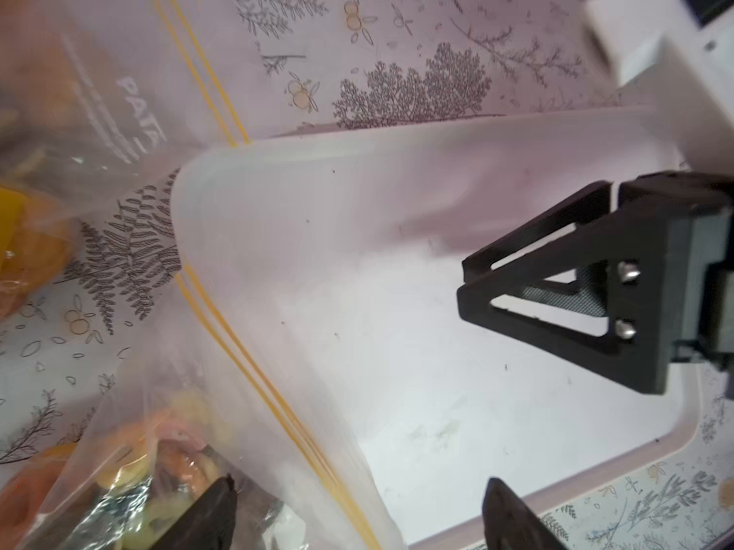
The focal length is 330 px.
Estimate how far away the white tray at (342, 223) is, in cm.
21.7
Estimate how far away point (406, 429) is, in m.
0.223
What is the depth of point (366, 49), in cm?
21.4
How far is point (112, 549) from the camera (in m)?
0.145
